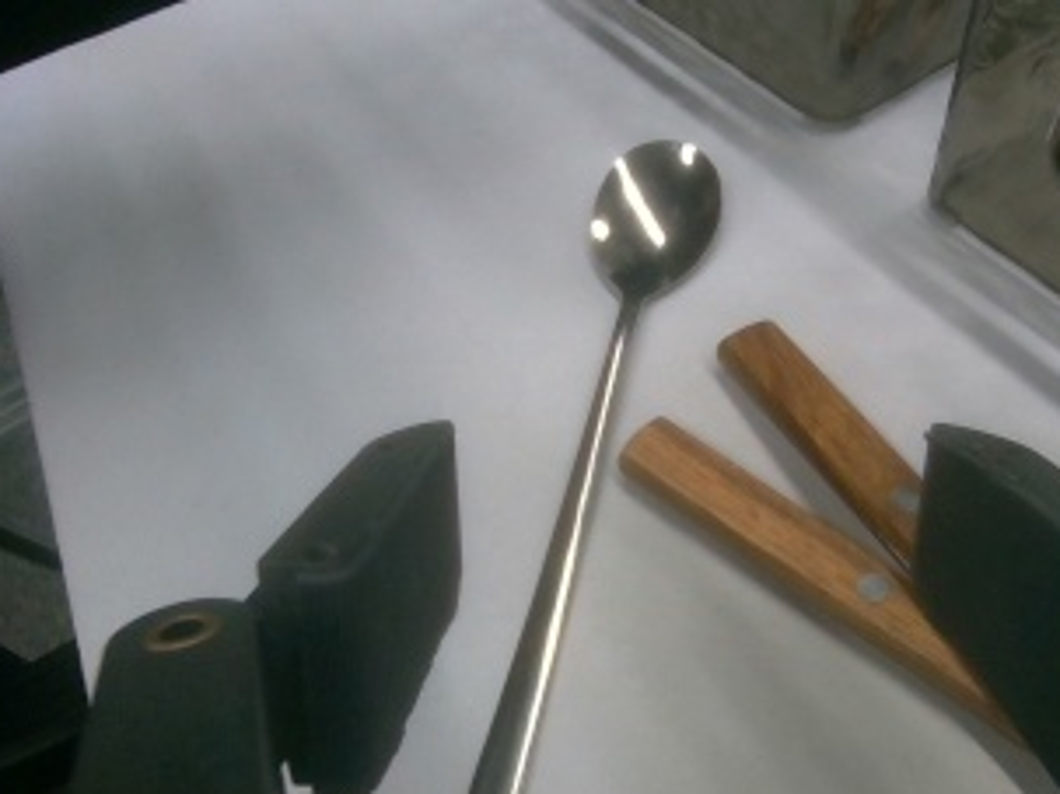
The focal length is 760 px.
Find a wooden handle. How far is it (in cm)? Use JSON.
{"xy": [844, 445], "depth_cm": 16.0}
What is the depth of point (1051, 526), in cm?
7.6
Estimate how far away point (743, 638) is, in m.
0.155
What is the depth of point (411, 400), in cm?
20.1
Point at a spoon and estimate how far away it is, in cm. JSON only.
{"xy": [659, 204], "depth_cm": 21.3}
